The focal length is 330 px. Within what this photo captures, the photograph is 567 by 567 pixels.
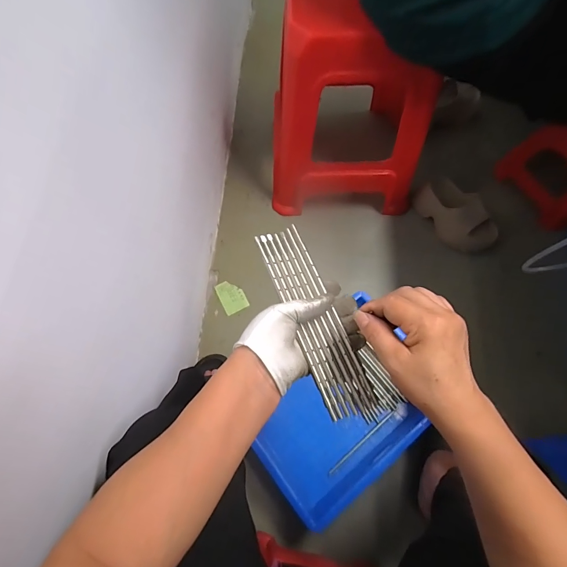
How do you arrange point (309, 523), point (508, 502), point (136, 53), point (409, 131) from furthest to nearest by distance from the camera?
point (409, 131), point (309, 523), point (136, 53), point (508, 502)

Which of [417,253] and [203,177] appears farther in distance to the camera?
[417,253]

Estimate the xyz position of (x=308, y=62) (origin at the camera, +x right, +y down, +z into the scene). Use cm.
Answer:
(4.4, -39.2, 59.4)

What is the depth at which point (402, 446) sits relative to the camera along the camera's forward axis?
2.135 feet

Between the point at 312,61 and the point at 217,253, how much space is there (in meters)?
0.515

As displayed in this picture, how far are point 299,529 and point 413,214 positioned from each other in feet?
2.750

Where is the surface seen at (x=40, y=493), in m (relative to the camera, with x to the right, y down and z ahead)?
(-0.249, 0.216, 0.344)

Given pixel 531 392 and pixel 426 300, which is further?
pixel 531 392

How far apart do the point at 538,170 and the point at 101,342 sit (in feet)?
3.632

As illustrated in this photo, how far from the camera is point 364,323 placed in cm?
31.2

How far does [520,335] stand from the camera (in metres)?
0.818

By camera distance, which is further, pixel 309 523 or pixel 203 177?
pixel 203 177

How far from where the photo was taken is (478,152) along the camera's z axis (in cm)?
105.8

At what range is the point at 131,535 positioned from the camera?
0.868ft

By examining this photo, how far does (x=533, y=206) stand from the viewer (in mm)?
921

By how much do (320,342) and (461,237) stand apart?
2.222 feet

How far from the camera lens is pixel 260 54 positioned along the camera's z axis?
45.20 inches

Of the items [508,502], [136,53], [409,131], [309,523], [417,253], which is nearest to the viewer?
[508,502]

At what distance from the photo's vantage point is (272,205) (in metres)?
0.969

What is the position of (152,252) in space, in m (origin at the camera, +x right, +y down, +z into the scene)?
(-0.219, -0.052, 0.558)

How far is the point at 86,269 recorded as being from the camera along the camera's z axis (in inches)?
15.83

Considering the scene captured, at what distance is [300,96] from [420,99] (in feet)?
0.792

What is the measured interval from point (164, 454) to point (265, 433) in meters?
0.516
